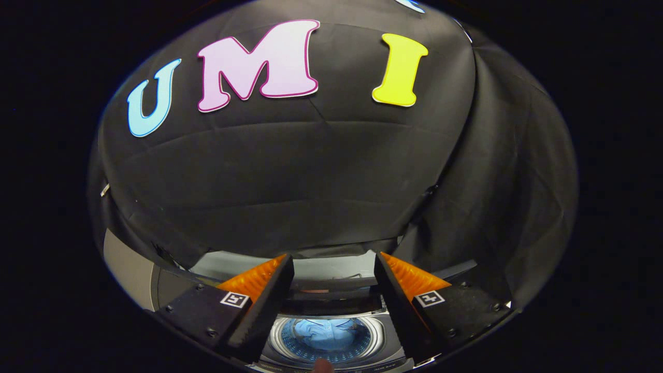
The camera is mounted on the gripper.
What depth would a depth sensor at the camera report for pixel (x=219, y=214)? Reply in plain English.
Answer: Approximately 66.4 centimetres.
Which object has the greater depth, pixel (x=310, y=135) or pixel (x=464, y=196)? Reply in plain English.
Answer: I think pixel (x=464, y=196).
is pixel (x=207, y=152) behind pixel (x=441, y=156) depth-wise
Answer: no
Depth to pixel (x=404, y=137), please. Reply in plain English.
Answer: Somewhere near 56.3 centimetres.
